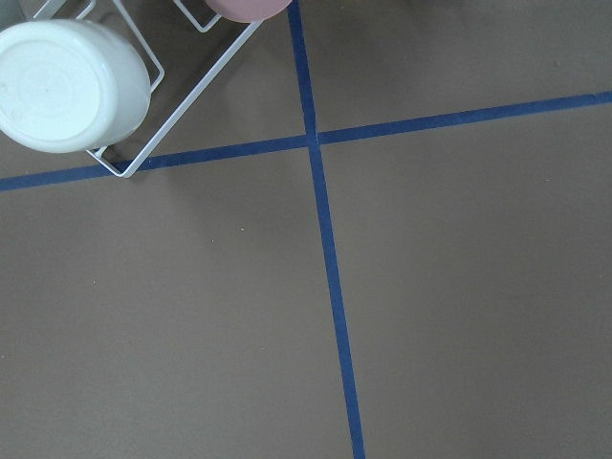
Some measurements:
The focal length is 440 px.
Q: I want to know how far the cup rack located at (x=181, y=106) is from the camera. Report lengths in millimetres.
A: 352 mm
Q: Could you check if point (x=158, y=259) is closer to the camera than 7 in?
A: Nope
